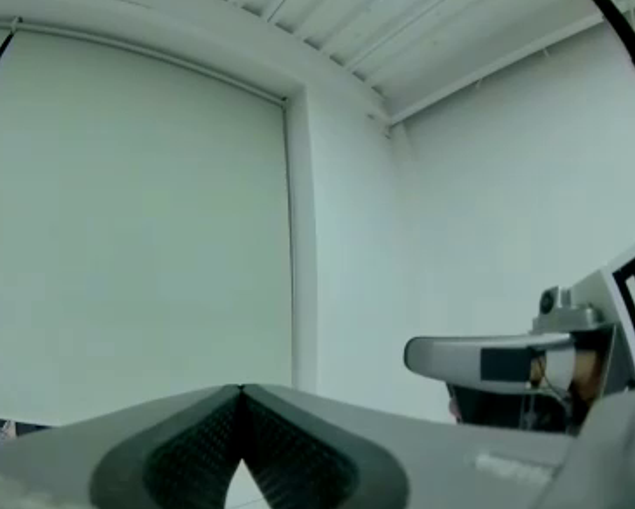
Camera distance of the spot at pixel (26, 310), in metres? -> 0.57
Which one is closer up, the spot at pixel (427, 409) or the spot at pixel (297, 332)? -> spot at pixel (297, 332)
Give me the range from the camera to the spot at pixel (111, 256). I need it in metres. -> 0.82
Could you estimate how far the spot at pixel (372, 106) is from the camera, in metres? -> 1.95
